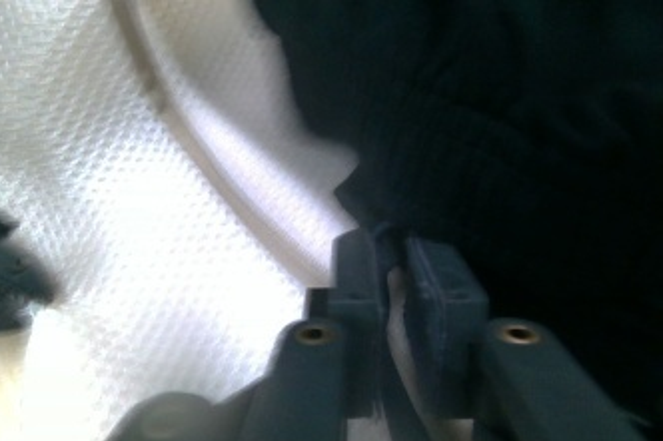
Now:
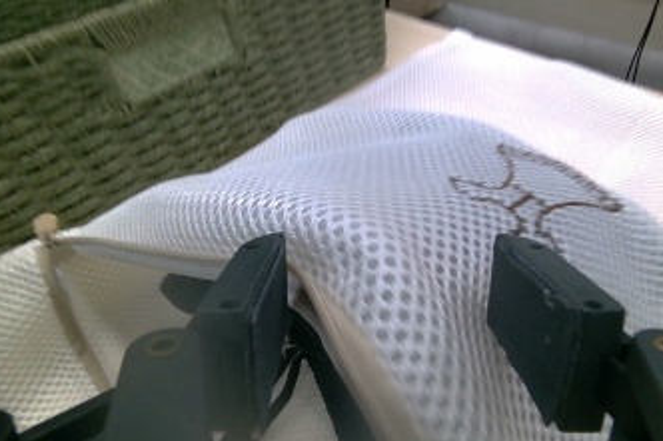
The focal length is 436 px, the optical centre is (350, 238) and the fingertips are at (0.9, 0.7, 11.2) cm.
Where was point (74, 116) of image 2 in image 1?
out of view
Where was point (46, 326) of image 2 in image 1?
[109, 56]
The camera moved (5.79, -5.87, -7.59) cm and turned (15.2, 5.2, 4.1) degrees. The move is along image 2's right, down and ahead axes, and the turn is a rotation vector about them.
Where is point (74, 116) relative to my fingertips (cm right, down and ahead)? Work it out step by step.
Same point in image 1: out of view, so can't triangulate
Depth by eye ≈ 24.9 cm
Right of the camera ≈ -15.9 cm
Down from the camera ≈ -7.1 cm
Offset = (right, down, depth) - fingertips = (-15.9, -7.1, 24.9) - (0.9, 0.7, 11.2) = (-16.8, -7.8, 13.7) cm
Between the fingers? no
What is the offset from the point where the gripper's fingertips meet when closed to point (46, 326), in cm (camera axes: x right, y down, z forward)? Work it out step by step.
Same point in image 1: (109, 56)
Lens distortion: small
With the camera's turn undone = (109, 56) rotated by (-15.2, -5.2, -4.1) degrees = (65, 193)
Disparity in y = 193 - 326 = -133 px
Pixels from centre = 193 - 238 = -45 px
Depth = (focal length × move down - pixels from centre × move ahead) / disparity = (436 × (-5.87) - (-45) × (-7.59)) / (-133) = (-2559.32 - 341.55) / (-133) = -2900.87 / (-133) = 21.8 cm
Right of the camera ≈ -15.4 cm
Down from the camera ≈ 4.4 cm
Offset = (right, down, depth) - fingertips = (-15.4, 4.4, 21.8) - (0.9, 0.7, 11.2) = (-16.3, 3.7, 10.6) cm
Between the fingers? no
